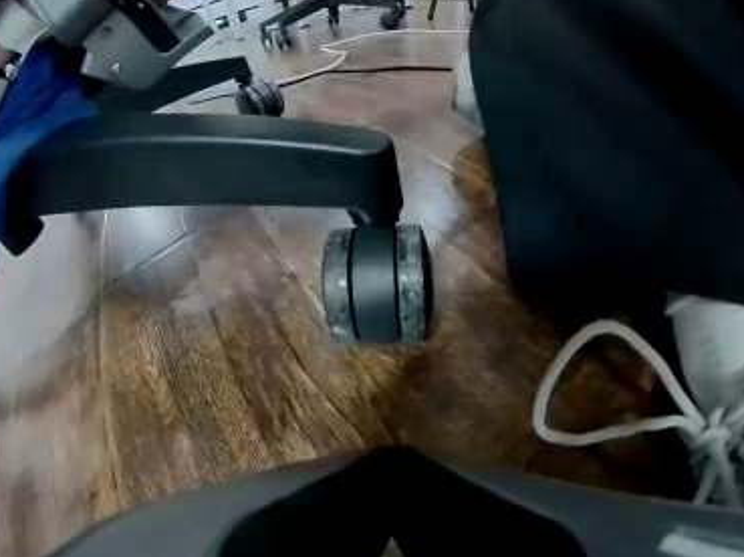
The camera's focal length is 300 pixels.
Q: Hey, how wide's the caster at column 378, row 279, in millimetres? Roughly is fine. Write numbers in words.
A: Forty-five millimetres.
